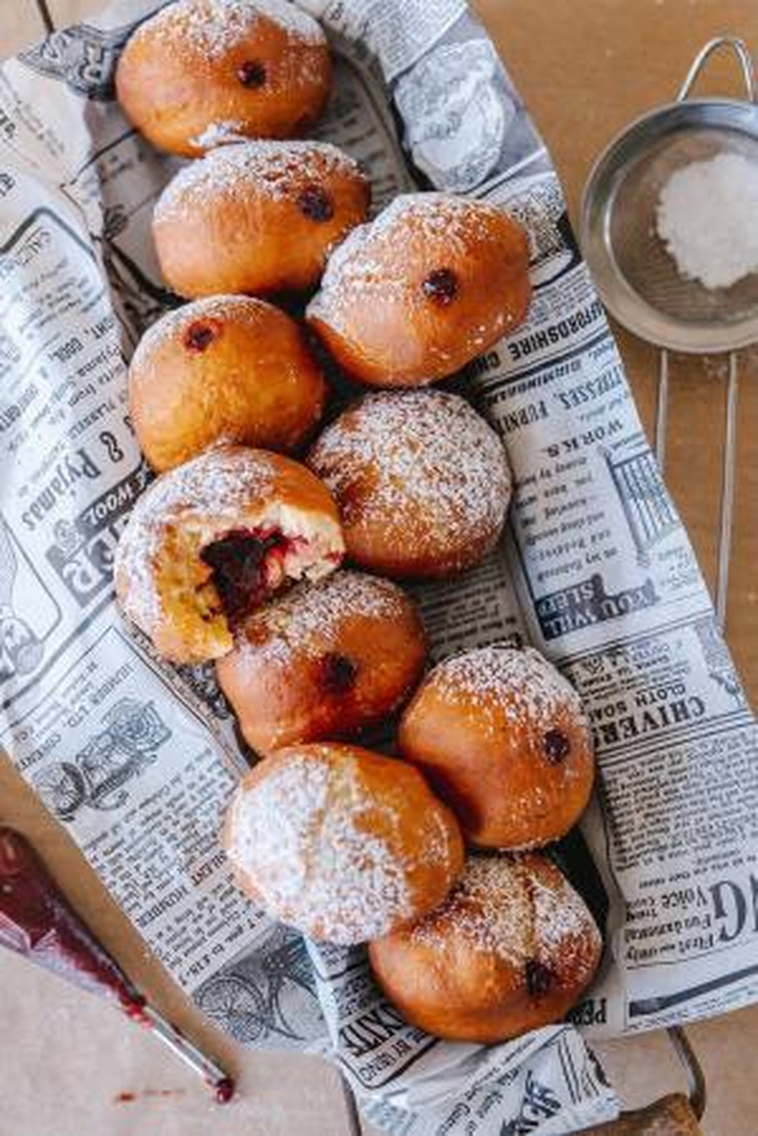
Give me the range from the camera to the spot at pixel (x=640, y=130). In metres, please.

0.933m

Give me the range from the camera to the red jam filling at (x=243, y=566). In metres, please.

0.813m

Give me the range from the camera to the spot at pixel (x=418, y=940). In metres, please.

0.804m

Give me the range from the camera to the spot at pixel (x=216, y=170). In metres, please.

0.856m

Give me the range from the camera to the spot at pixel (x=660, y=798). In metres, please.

0.839m

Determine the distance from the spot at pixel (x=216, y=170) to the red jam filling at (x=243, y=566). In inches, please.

5.9in

